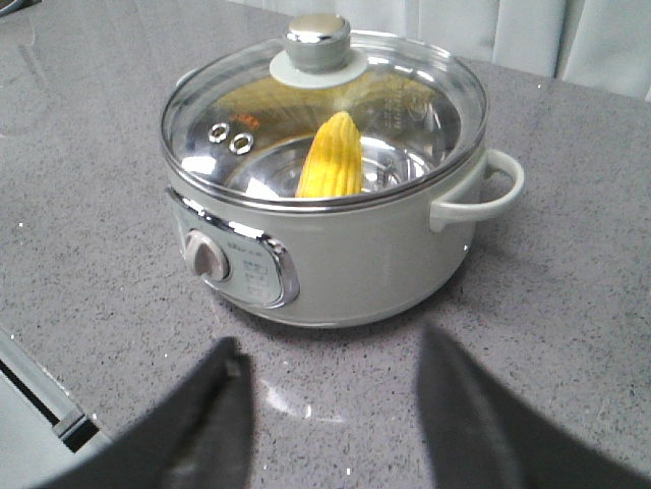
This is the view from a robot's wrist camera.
the surface at (528, 66) compared to the knob @ (317, 40), nearer ... knob @ (317, 40)
measured depth of the surface at (605, 402) (centimeters) ... 33.6
the surface at (365, 343) distance from lens (centimeters) ... 38.2
the surface at (80, 286) depth (from camera) (centimeters) ... 44.4
distance from camera to the surface at (152, 91) (centimeters) ... 70.7
3D distance between the surface at (306, 188) and the knob @ (317, 40) (centimeters) ... 10.5
